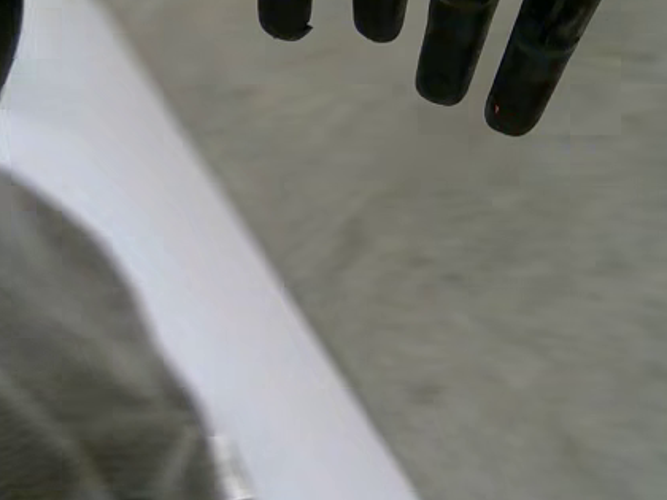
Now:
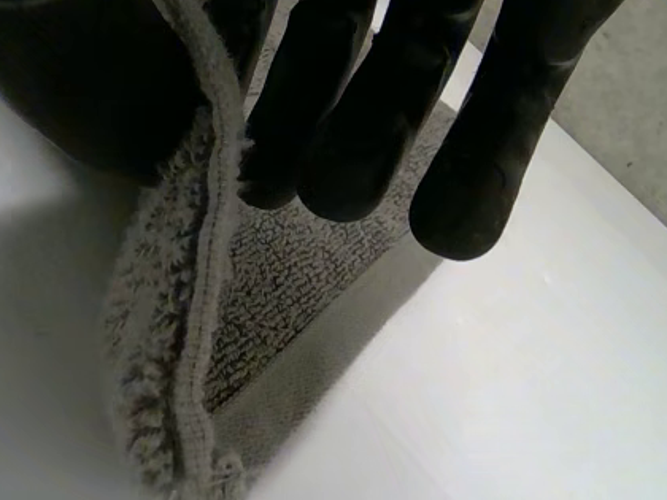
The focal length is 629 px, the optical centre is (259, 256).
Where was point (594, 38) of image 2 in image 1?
[475, 456]
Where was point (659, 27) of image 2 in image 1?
[530, 466]
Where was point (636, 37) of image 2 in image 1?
[510, 467]
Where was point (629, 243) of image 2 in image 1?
out of view
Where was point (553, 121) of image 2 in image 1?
out of view
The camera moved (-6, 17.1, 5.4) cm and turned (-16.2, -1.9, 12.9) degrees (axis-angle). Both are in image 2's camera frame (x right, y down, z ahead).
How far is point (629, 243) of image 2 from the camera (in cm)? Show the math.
Match in image 1: out of view, so can't triangulate
Estimated depth ~ 49.2 cm
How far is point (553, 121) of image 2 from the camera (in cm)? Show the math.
Match in image 1: out of view, so can't triangulate
Estimated depth ~ 61.5 cm
